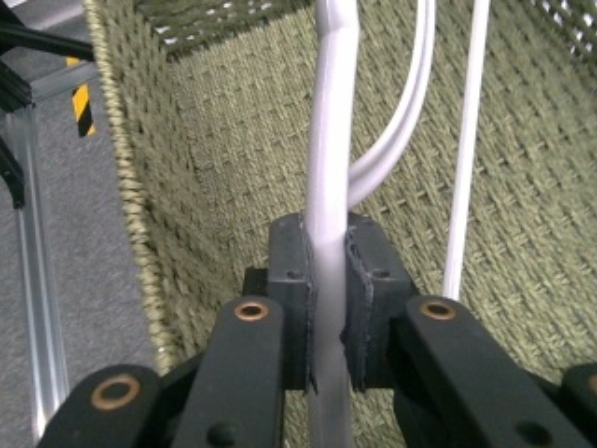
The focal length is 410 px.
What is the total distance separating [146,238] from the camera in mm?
134

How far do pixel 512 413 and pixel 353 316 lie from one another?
40 mm

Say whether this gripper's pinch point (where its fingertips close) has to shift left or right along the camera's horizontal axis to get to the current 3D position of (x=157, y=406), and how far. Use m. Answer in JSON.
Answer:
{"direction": "left", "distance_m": 0.025}

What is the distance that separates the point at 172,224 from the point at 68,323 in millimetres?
897

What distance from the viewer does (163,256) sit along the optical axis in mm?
141

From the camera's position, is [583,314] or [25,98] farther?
[25,98]

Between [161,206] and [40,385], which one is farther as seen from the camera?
[40,385]

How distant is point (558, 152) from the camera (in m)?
0.242

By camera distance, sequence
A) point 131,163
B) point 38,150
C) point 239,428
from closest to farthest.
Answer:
point 239,428 < point 131,163 < point 38,150

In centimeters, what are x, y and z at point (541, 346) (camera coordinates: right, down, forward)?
(12.4, 6.2, 21.1)

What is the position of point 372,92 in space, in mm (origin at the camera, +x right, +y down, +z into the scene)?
(49, -88, 273)

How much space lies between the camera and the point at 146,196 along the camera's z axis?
14.7 centimetres

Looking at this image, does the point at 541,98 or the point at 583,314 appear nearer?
the point at 583,314

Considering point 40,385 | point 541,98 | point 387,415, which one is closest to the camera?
point 387,415

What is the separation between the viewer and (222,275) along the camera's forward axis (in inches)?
8.61

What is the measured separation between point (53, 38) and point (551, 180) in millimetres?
1239

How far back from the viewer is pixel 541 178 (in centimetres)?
23.9

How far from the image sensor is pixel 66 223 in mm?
985

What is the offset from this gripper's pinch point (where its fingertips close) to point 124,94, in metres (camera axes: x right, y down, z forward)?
(-0.079, -0.063, 0.056)

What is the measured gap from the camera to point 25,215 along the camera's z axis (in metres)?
1.008

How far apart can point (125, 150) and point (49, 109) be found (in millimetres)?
1209

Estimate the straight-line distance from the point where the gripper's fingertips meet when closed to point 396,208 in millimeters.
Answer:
143

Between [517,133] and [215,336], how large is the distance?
246mm

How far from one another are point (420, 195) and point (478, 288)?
0.204ft

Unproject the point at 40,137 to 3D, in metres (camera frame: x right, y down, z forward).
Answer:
(-0.721, -0.242, 1.091)

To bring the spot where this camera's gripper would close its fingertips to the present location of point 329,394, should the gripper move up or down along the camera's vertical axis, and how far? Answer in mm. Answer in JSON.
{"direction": "down", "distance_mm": 32}

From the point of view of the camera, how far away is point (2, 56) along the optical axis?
1.127m
